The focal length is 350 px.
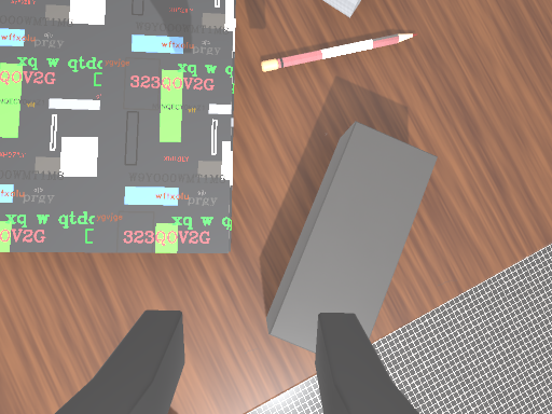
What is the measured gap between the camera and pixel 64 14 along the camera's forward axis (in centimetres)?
22.1

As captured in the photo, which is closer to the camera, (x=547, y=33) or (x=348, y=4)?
(x=348, y=4)

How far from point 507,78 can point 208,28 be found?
8.94 inches

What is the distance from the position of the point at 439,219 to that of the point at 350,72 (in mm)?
127

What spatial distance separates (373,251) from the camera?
20.8cm

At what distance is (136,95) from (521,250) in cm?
29.2

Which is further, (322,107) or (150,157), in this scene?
(322,107)

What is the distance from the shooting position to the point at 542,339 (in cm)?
100.5

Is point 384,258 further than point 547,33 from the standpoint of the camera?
No

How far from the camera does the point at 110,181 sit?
215 millimetres

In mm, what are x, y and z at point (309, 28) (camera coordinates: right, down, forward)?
(25, -134, 260)

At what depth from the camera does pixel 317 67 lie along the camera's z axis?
0.26 metres

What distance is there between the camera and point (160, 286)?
23.7 centimetres

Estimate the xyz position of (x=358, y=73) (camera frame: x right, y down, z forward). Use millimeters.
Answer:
(62, -100, 259)

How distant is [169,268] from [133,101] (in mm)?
112

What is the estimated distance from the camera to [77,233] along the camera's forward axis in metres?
0.21

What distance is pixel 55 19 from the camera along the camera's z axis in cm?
22.1
